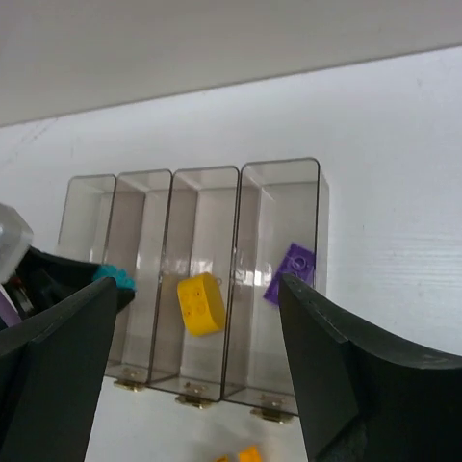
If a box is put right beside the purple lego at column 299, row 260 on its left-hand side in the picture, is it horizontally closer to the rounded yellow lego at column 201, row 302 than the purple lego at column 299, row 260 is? yes
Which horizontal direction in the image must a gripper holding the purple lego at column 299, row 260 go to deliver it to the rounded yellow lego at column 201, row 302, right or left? left
